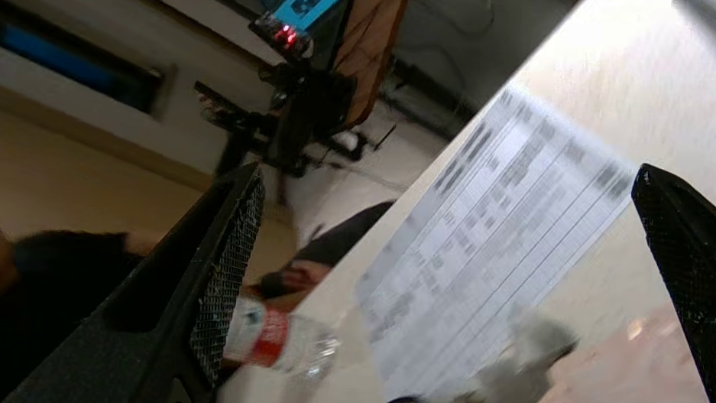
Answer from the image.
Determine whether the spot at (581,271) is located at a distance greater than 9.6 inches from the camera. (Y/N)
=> Y
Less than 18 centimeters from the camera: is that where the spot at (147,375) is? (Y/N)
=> Y
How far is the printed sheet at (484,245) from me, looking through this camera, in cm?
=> ~43.8 centimeters
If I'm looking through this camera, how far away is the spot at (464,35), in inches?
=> ~70.0 inches
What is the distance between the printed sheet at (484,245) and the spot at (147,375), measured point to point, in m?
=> ~0.394 meters
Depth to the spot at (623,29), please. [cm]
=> ~39.3 centimeters
